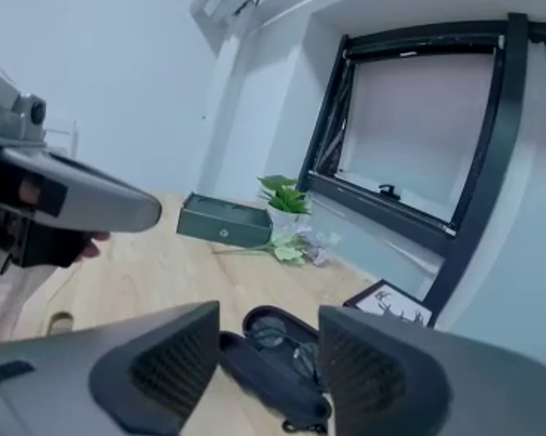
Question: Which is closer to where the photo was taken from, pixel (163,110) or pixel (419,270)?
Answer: pixel (419,270)

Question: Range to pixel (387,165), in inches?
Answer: 42.3

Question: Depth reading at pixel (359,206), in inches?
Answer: 40.8

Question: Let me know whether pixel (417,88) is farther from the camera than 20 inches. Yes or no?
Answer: yes

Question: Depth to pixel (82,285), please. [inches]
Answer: 11.7

